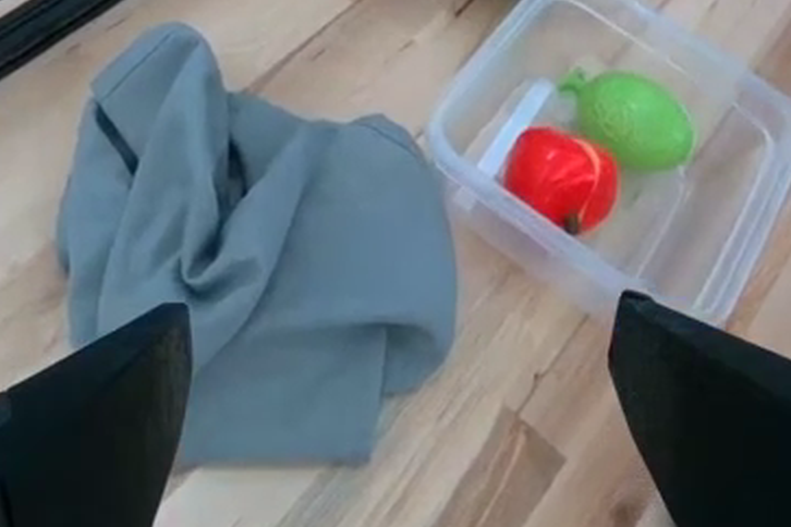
If this image were displayed mirrored, would the red fruit at pixel (558, 170) show up on the left or right half?
left
Assuming grippers parked at each side edge of the image and the closer one picks things up, will the left gripper pick up the light green fruit at pixel (633, 116)?
no
